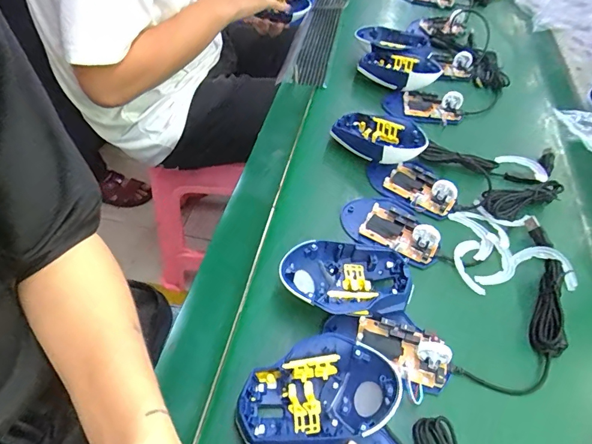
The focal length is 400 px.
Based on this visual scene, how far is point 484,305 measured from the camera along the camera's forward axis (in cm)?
39.8

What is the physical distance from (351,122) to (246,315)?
29.0cm

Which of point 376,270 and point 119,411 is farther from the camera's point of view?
point 376,270

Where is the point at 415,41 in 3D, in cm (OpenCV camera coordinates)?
(19.4, -29.4, 65.7)

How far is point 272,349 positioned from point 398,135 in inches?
11.84

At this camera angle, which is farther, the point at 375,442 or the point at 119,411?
the point at 375,442

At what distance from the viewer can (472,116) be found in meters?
0.580

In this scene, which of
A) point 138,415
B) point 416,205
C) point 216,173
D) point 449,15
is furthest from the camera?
point 216,173

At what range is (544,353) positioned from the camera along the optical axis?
35.9 centimetres

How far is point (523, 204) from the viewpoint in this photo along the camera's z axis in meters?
0.464

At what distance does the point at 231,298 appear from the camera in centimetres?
41.7

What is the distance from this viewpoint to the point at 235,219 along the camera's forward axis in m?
0.445

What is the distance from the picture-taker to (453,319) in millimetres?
409

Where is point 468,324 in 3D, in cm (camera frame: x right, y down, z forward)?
(17.2, 10.2, 40.3)

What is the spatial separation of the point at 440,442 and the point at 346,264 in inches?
6.46

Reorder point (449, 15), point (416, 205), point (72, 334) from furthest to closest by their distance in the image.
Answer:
point (449, 15) > point (416, 205) > point (72, 334)

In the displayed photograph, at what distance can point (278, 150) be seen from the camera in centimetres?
50.2

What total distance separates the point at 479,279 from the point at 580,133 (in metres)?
0.244

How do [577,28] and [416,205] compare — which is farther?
[577,28]

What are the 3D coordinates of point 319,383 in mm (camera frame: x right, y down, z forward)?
(19, 129, 325)

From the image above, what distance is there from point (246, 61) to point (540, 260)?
2.438ft

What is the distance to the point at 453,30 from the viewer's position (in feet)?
2.263

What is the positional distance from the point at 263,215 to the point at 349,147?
5.49 inches
